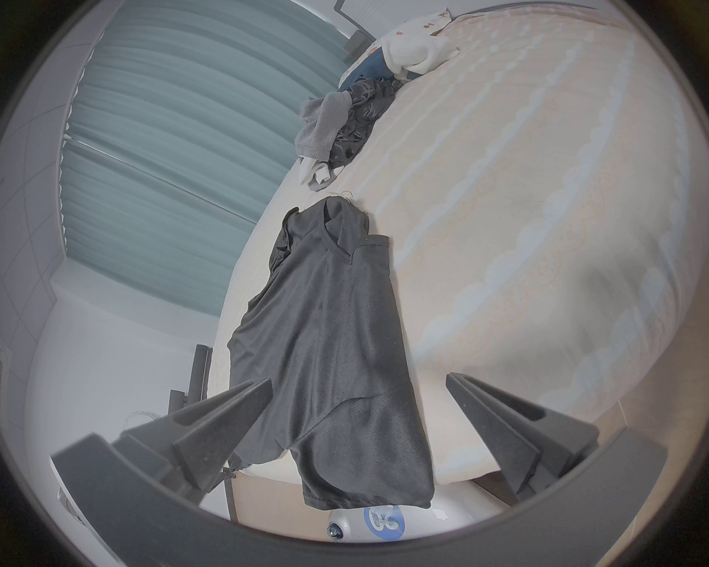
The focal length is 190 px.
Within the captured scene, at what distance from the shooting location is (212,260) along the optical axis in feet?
5.788

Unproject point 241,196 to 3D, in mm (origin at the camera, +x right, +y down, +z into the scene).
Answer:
(-978, -752, 1427)

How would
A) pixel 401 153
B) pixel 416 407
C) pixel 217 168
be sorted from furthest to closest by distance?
pixel 217 168 → pixel 401 153 → pixel 416 407

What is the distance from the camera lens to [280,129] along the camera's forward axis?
3.793 ft

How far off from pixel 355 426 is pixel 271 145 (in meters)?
1.737

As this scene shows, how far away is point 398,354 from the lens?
0.420 feet

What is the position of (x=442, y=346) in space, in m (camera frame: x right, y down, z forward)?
(0.057, 0.040, 0.113)

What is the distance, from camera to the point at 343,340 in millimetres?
181

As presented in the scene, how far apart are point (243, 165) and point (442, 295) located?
5.778ft

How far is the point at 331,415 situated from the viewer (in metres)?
0.154

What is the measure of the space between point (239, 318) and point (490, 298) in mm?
722

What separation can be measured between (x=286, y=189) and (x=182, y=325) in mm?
2378

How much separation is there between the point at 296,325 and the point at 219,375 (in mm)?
710

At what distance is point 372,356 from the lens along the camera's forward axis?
142mm

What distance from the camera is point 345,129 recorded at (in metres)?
0.329

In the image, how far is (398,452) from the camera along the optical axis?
10.0 cm

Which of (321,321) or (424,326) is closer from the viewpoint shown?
(424,326)

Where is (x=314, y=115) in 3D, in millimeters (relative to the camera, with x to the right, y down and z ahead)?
(-85, -359, 323)

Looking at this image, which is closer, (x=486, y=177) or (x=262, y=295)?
(x=486, y=177)

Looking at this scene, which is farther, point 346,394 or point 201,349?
point 201,349

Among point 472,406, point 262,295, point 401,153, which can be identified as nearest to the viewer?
point 472,406

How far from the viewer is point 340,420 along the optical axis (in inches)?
5.62

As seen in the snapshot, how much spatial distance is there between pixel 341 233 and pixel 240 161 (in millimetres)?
1604
